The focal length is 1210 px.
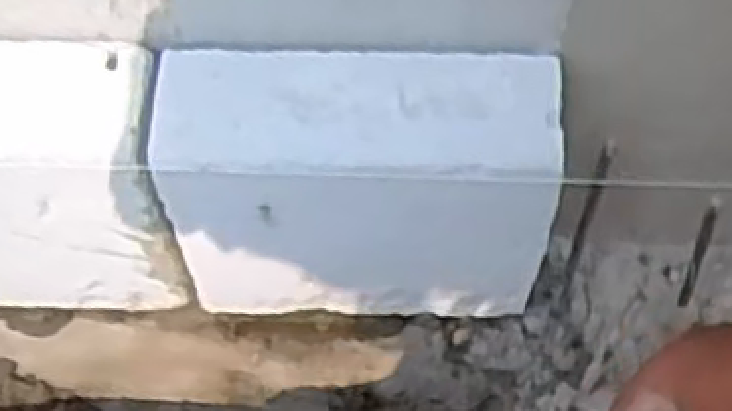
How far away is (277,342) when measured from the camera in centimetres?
87.7

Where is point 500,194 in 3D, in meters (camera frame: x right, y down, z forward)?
(0.073, -0.006, 0.658)

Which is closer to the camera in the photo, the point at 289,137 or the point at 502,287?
the point at 289,137

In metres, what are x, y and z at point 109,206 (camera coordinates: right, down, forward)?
(-0.145, 0.001, 0.700)

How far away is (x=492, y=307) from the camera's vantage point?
31.37 inches

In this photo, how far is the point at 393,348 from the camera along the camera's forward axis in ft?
2.905

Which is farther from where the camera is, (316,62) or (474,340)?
(474,340)

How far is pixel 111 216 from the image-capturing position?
2.345 feet

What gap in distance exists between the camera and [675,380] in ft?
1.750

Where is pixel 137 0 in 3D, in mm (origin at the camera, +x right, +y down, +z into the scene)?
(-123, -110, 671)

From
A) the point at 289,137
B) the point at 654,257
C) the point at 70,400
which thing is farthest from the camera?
the point at 70,400

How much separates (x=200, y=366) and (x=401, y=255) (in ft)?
0.880

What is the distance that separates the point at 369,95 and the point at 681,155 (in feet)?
0.688

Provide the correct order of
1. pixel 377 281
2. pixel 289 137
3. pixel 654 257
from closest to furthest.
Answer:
pixel 289 137 < pixel 377 281 < pixel 654 257

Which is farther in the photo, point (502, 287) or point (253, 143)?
point (502, 287)

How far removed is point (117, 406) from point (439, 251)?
392 mm

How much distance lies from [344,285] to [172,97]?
0.176 m

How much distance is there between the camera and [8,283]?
798 mm

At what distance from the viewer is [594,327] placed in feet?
2.761

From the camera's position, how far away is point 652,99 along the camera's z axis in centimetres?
69.8

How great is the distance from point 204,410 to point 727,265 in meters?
0.436

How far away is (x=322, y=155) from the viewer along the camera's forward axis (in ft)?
2.124

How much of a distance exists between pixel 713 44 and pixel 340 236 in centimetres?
23.7
